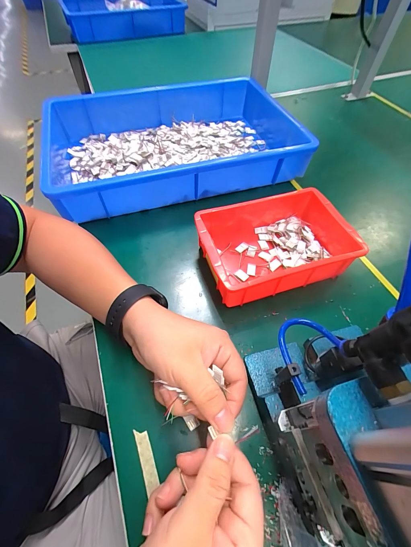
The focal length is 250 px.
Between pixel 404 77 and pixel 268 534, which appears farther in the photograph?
pixel 404 77

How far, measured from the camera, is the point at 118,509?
15.25 inches

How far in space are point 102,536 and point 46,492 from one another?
10.3 centimetres

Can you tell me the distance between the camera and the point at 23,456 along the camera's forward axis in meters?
0.300

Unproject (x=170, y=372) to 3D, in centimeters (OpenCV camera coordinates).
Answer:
(-3.0, 8.4, 21.5)

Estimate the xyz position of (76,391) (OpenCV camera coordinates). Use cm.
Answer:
(-23.4, 21.4, 45.7)

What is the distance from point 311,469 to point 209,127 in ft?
1.834

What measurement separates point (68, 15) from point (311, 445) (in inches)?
41.82

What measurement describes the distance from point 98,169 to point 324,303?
16.25 inches

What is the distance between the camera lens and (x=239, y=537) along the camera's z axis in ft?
0.529

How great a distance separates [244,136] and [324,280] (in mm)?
347

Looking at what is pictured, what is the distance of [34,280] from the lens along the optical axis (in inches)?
42.34

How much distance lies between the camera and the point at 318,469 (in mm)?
177

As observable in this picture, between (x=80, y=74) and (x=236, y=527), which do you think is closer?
(x=236, y=527)

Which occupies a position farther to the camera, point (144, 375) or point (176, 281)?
point (176, 281)

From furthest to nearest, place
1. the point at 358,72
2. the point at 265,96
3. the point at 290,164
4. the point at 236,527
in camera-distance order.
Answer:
1. the point at 358,72
2. the point at 265,96
3. the point at 290,164
4. the point at 236,527

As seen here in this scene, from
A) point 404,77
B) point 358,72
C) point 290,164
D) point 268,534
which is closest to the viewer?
point 268,534

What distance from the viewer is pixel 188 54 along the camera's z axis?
27.49 inches

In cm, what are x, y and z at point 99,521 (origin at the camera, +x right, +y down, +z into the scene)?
(-15.4, 36.3, 36.9)

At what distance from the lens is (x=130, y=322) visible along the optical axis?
9.63 inches

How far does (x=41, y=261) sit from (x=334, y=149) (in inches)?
22.83

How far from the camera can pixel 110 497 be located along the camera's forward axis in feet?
1.309

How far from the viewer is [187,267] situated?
366 millimetres
